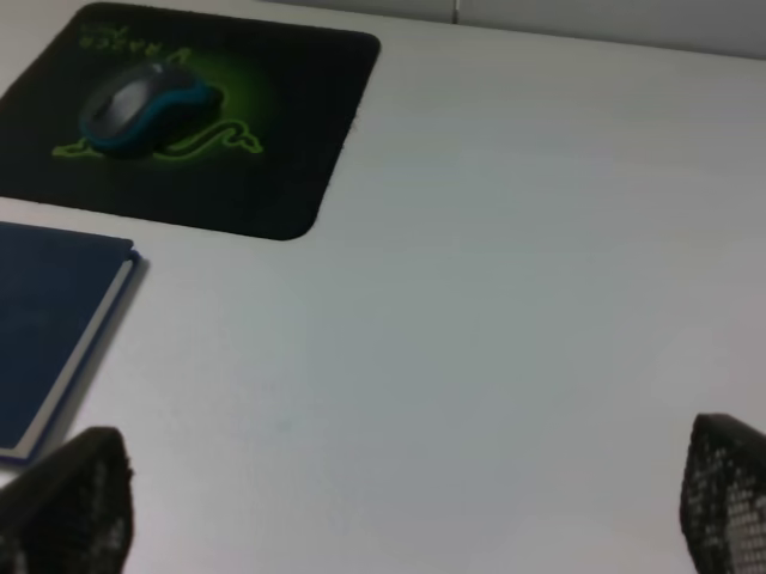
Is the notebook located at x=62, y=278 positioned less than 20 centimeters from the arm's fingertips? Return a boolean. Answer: false
